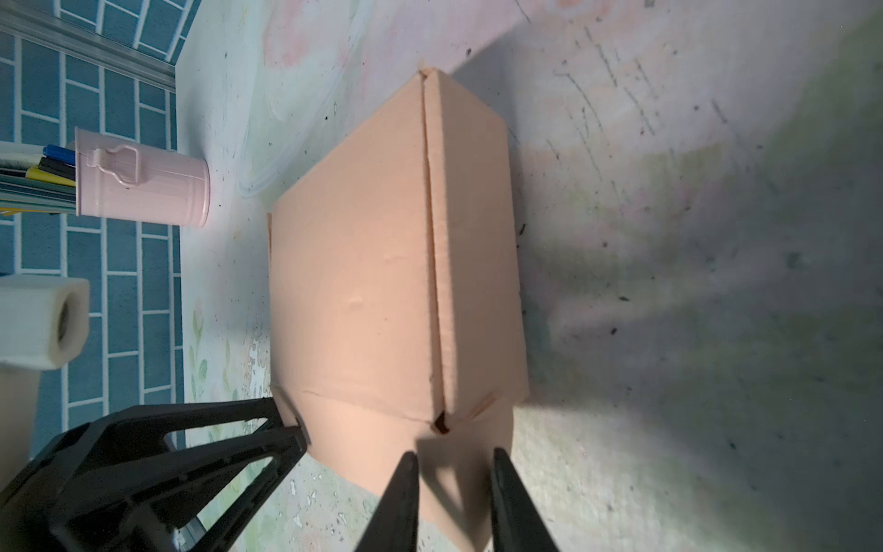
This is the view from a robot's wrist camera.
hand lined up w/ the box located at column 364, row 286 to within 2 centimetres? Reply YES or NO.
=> NO
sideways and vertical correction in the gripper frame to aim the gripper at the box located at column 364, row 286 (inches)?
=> 1.2 inches left, 1.4 inches up
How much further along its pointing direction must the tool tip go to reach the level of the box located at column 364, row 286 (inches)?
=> ~1.6 inches
